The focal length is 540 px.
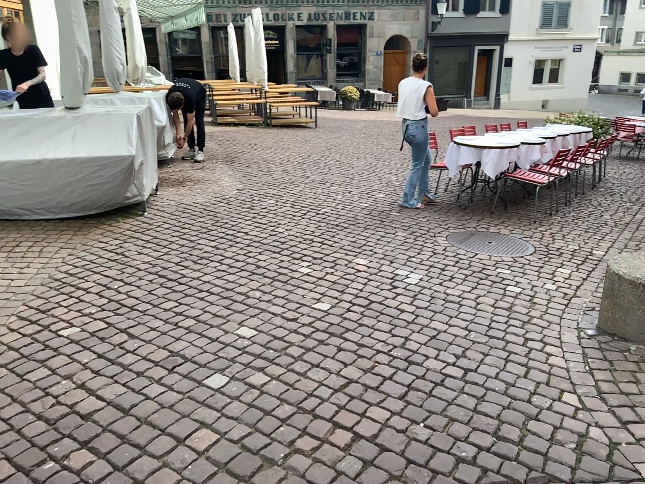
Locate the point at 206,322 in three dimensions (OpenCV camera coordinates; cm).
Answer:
(-62, 45, 303)

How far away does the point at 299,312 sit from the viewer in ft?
10.6

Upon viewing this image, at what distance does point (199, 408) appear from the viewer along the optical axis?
2262 millimetres

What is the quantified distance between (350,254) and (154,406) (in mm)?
2360

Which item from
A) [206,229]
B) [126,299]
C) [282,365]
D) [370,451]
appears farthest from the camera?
[206,229]

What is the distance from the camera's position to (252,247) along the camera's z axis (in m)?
4.37

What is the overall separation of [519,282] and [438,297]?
77 centimetres

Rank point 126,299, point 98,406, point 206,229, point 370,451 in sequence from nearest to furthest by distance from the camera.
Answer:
point 370,451 → point 98,406 → point 126,299 → point 206,229

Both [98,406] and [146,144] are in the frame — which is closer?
[98,406]

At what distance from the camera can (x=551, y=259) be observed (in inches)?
178

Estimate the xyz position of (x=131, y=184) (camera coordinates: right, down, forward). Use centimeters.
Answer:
(-168, -53, 485)

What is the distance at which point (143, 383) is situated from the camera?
2422mm

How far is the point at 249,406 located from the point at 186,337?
28.1 inches

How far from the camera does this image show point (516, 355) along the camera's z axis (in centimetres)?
284

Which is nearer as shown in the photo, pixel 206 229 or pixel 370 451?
pixel 370 451

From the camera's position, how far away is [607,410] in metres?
2.38

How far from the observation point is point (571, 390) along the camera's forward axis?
253 centimetres

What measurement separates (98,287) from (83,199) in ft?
5.31

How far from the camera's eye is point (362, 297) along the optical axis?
3.51 meters

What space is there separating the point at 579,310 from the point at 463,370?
1.29 m

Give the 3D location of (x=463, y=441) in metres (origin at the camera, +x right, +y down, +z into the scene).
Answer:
(0.58, 0.79, 2.13)

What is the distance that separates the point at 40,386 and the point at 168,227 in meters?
2.54

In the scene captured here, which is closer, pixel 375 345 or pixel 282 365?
pixel 282 365
